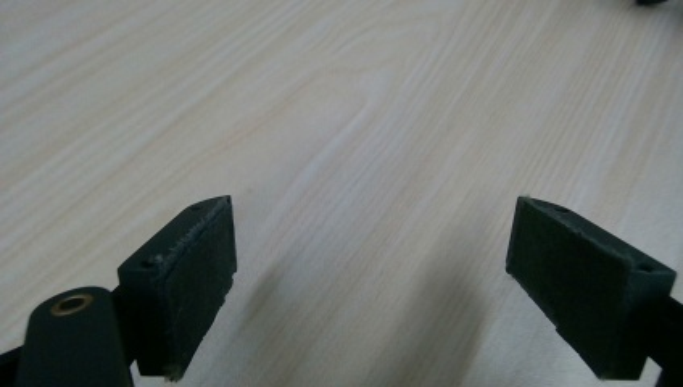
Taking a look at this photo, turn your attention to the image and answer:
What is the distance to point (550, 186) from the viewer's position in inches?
5.13

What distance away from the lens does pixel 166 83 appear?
0.523ft

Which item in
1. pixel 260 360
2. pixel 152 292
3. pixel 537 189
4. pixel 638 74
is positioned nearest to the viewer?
pixel 152 292

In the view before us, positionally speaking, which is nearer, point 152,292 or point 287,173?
point 152,292

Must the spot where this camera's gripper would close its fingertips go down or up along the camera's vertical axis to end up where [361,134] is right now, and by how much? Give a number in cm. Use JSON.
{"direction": "up", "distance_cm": 3.2}

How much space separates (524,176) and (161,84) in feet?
0.525

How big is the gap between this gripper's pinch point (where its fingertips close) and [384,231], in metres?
0.013

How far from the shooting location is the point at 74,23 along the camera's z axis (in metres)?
0.182

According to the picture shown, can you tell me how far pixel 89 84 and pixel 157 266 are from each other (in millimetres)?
143

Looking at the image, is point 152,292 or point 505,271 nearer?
point 152,292

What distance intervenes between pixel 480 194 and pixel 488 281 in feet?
0.106

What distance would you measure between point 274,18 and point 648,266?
18.0 cm

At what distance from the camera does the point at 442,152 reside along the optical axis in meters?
0.138

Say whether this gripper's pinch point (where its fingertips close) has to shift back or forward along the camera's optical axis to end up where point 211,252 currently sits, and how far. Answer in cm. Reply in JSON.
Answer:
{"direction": "back", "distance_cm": 3.3}

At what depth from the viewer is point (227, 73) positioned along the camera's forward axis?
0.530 feet

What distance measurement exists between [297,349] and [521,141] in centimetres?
11.5

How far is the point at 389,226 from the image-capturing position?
124mm

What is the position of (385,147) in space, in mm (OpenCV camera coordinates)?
(18, -18, 140)

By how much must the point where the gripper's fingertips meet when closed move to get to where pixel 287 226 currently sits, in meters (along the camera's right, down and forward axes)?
(-0.029, 0.004, 0.011)

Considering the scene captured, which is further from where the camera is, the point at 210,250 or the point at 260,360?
the point at 260,360

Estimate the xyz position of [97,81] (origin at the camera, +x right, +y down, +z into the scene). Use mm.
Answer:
(-113, -52, 161)

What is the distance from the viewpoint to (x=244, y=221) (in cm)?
12.6

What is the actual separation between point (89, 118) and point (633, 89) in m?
0.238

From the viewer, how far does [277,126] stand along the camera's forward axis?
0.146 m

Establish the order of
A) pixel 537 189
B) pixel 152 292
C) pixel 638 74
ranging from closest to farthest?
pixel 152 292 → pixel 537 189 → pixel 638 74

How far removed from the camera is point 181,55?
168mm

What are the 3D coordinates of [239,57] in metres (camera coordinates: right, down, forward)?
(-0.049, -0.065, 0.166)
